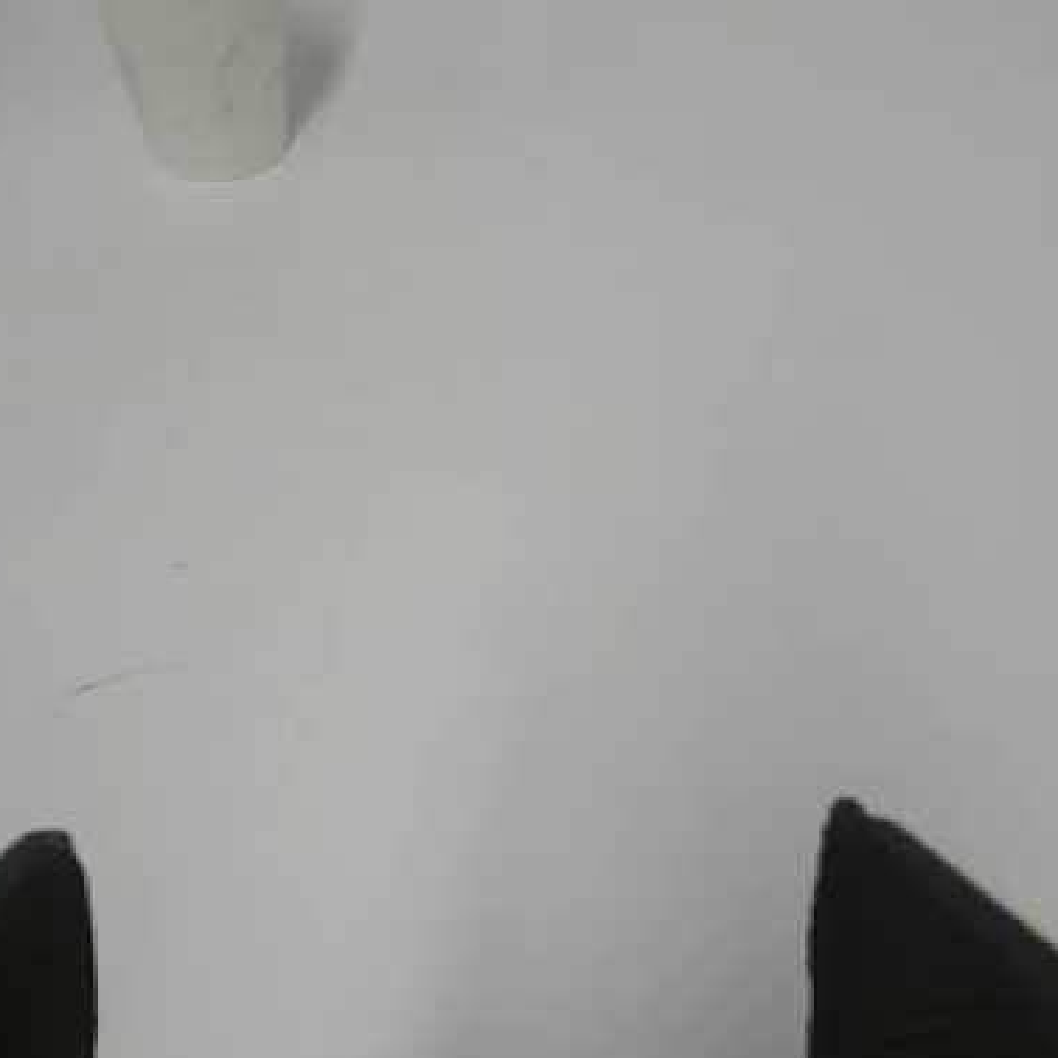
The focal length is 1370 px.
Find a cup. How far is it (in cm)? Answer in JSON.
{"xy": [206, 85], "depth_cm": 47.3}
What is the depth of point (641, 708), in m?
0.376
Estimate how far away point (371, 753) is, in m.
0.370
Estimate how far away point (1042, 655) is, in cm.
38.3
